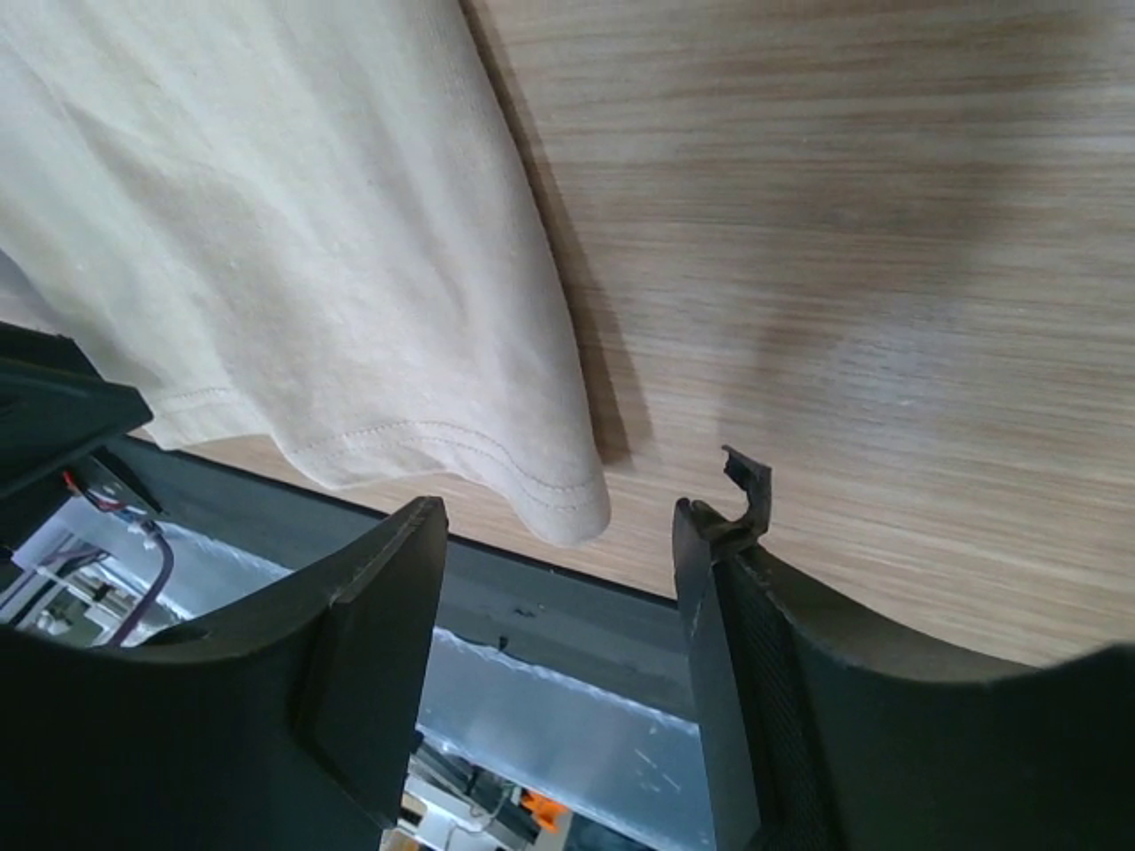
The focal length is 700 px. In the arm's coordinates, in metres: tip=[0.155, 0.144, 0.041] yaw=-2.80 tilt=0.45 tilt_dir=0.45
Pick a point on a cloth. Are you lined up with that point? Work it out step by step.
Cloth: at (266, 199)
Where the gripper would land: (618, 402)
Offset right in the picture ≈ -0.089 m
Offset up in the picture ≈ 0.033 m
Picture right, in the arm's axes = (cos(yaw), sin(yaw)) = (cos(-2.80), sin(-2.80)) = (-0.942, -0.335)
Picture up, in the arm's axes = (-sin(yaw), cos(yaw)) = (0.335, -0.942)
Move = offset right × picture right + offset up × picture up = -0.089 × (-0.942, -0.335) + 0.033 × (0.335, -0.942) = (0.095, -0.001) m
New position = tip + move = (0.155, 0.144) + (0.095, -0.001) = (0.250, 0.143) m
Length of the move = √(0.095² + (-0.001)²) = 0.095 m
Lined up (within 0.02 m)? 0.095 ≥ 0.02, so no
